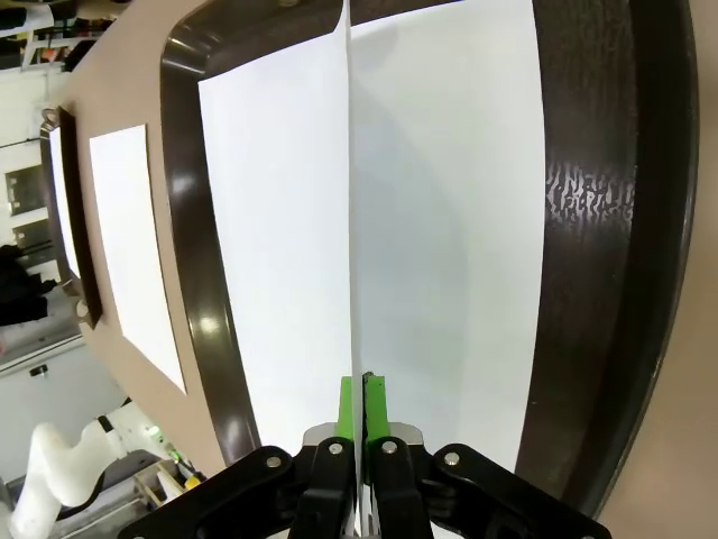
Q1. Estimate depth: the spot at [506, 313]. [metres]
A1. It's about 0.154 metres away.

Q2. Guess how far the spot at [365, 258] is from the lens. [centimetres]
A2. I'd say 19.2 centimetres.

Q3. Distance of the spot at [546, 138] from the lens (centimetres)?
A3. Roughly 12.5 centimetres from the viewpoint.

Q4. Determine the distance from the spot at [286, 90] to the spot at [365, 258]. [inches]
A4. roughly 3.9 inches

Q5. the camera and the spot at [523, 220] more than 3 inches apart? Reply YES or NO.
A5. YES.

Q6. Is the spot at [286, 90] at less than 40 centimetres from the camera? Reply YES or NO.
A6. YES.

